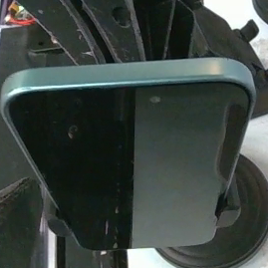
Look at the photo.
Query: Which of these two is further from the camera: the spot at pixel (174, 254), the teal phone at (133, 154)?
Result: The spot at pixel (174, 254)
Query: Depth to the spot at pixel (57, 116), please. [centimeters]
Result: About 12.2 cm
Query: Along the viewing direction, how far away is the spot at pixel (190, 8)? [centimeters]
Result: About 22.2 cm
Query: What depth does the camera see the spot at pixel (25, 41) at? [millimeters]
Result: About 499 mm
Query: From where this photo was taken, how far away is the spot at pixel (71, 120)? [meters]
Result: About 0.124 m
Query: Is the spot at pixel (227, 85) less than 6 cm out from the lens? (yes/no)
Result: No
